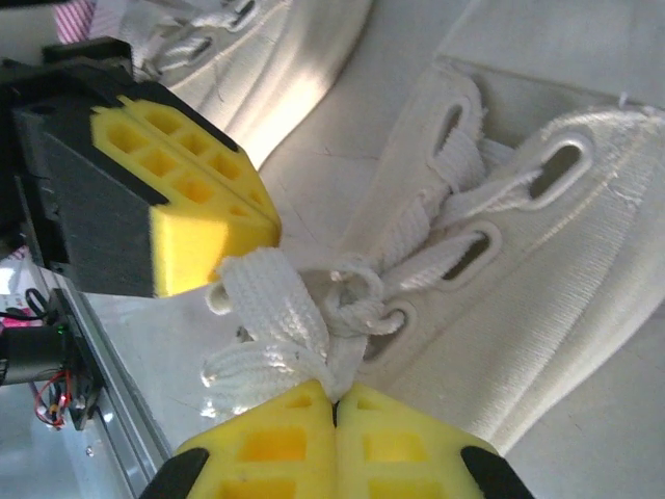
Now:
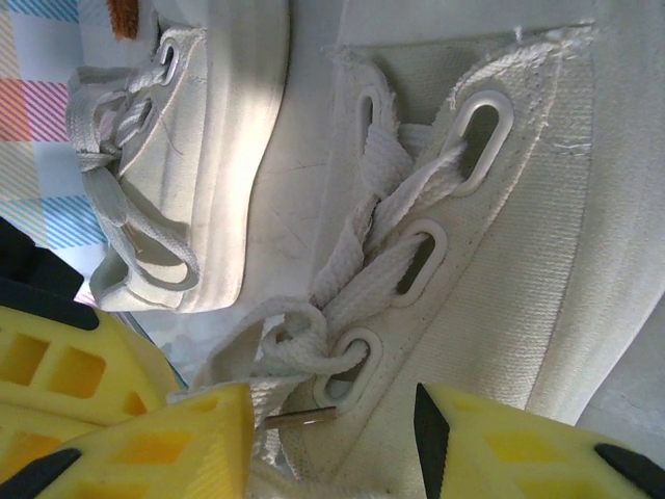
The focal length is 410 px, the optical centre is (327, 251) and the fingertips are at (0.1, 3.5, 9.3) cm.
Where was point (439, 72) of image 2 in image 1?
[530, 106]
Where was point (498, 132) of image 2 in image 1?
[576, 169]
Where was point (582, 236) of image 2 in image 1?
[613, 269]
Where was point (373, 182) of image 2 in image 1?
[450, 175]
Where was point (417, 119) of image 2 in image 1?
[496, 138]
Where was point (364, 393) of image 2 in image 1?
[392, 359]
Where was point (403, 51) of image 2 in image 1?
[507, 79]
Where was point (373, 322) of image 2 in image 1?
[416, 298]
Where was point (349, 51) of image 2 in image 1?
[449, 62]
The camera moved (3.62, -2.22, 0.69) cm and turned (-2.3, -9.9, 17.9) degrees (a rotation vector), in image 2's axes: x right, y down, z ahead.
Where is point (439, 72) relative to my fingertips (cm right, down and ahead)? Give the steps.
In image 1: (530, 106)
Lens distortion: small
Without the rotation = (530, 106) rotated by (2.3, 9.9, -17.9) degrees = (565, -2)
Shift in x = 565 − 439 = 126 px
Pixels from centre = 565 − 327 = 238 px
Depth = (focal length × move right − pixels from centre × move ahead) ÷ shift = (410 × 3.62 − 238 × 0.69) ÷ 126 = (1484.2 − 164.22) ÷ 126 = 1319.98 ÷ 126 = 10.5 cm
Right of the camera = (x − centre x) × depth ÷ focal length = (439 − 327) × 10.5 ÷ 410 = 2.9 cm
Down from the camera = (y − centre y) × depth ÷ focal length = (72 − 251) × 10.5 ÷ 410 = -4.6 cm
From the fingertips = (right, down, depth) − fingertips = (2.9, -4.6, 10.5) − (0.1, 3.5, 9.3) = (2.8, -8.1, 1.2) cm
Would closing now pinch that exact spot? no
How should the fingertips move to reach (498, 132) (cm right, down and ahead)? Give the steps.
In image 1: (576, 169)
Lens distortion: small
Without the rotation = (576, 169) rotated by (2.3, 9.9, -17.9) degrees = (641, 45)
Shift in x = 641 − 498 = 143 px
Pixels from centre = 641 − 327 = 314 px
Depth = (focal length × move right − pixels from centre × move ahead) ÷ shift = (410 × 3.62 − 314 × 0.69) ÷ 143 = (1484.2 − 216.66) ÷ 143 = 1267.54 ÷ 143 = 8.9 cm
Right of the camera = (x − centre x) × depth ÷ focal length = (498 − 327) × 8.9 ÷ 410 = 3.7 cm
Down from the camera = (y − centre y) × depth ÷ focal length = (132 − 251) × 8.9 ÷ 410 = -2.6 cm
From the fingertips = (right, down, depth) − fingertips = (3.7, -2.6, 8.9) − (0.1, 3.5, 9.3) = (3.6, -6.1, -0.4) cm
Would closing now pinch that exact spot? no
